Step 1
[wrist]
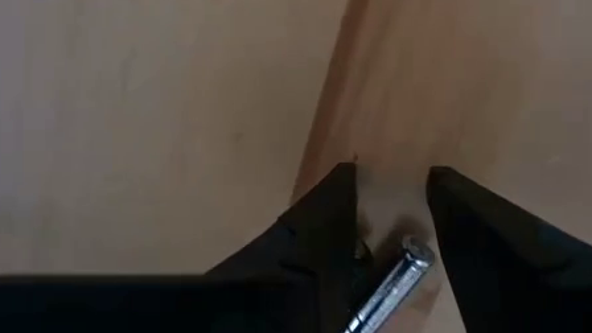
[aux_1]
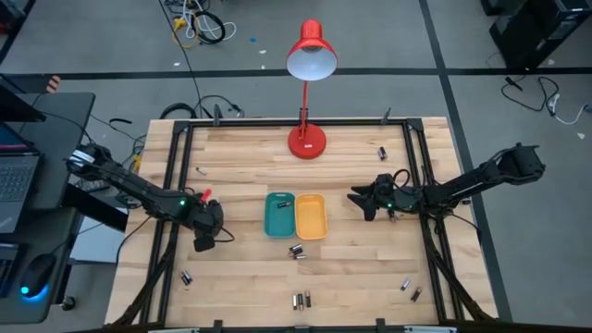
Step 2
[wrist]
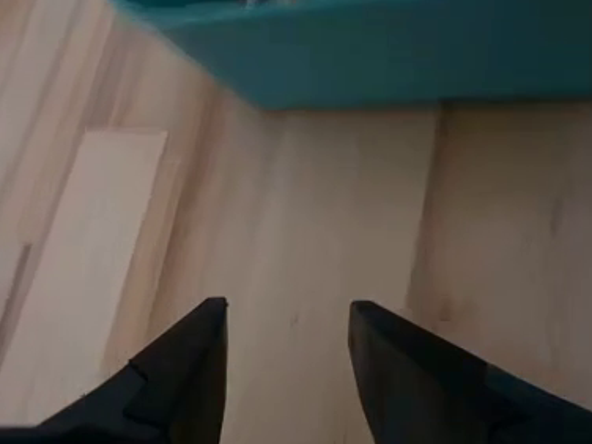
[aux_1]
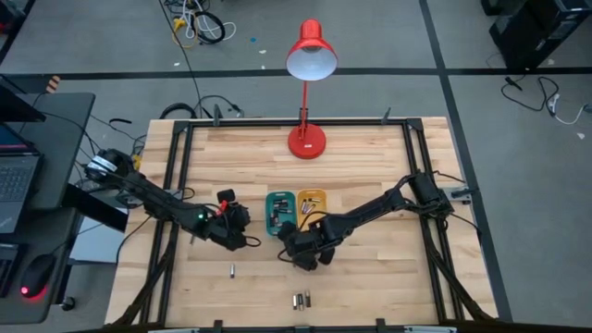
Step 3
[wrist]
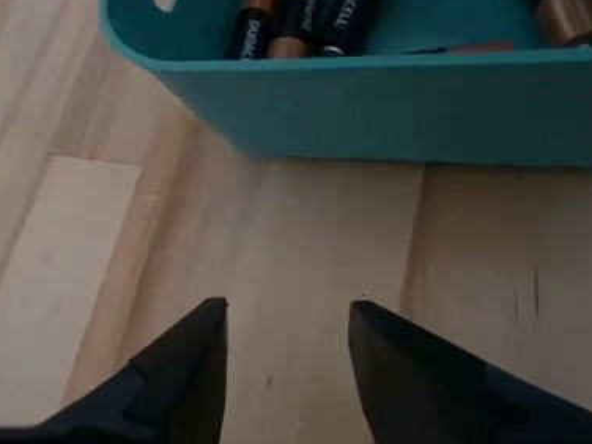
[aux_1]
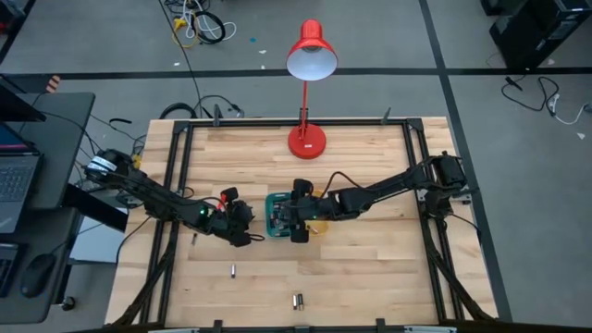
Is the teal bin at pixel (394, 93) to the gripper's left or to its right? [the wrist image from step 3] Right.
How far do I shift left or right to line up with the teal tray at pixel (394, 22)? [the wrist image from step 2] Right by 2 centimetres.
